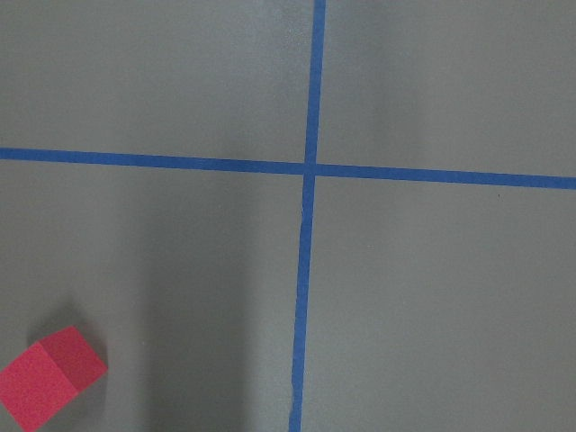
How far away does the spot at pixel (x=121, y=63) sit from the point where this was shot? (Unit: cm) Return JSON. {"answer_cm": 35.3}
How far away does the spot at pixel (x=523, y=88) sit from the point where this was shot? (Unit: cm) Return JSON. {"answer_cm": 34.4}
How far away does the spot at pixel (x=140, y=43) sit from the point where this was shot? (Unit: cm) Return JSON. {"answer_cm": 35.3}
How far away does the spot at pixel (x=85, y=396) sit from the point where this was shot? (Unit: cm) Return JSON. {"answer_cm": 35.0}
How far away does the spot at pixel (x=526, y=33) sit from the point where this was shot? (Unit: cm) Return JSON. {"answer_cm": 34.4}
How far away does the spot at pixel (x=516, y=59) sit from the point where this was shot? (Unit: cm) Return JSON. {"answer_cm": 34.4}
